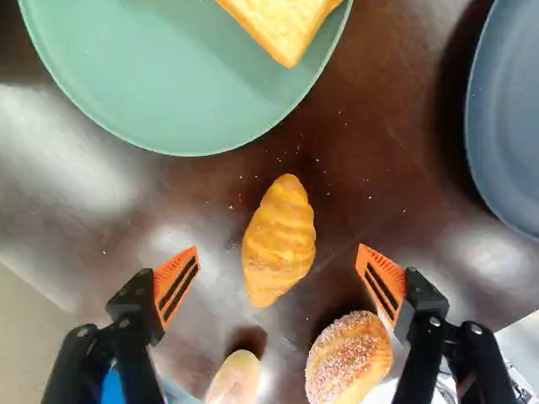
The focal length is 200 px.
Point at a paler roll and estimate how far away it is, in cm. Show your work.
Pixel: (234, 380)
Edges: (214, 376), (259, 376)
Size in the image = 259 - 214 = 45 px
Physical size ~ 5.9 cm
Distance from the camera = focal length * physical size / size in the image = 200 * 5.9 / 45 = 26.2 cm
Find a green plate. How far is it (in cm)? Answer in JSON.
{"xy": [169, 101], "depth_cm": 16.7}
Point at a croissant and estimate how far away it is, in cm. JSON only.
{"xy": [280, 241], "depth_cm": 16.8}
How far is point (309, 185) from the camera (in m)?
0.19
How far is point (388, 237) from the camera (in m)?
0.20
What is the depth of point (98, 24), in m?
0.15
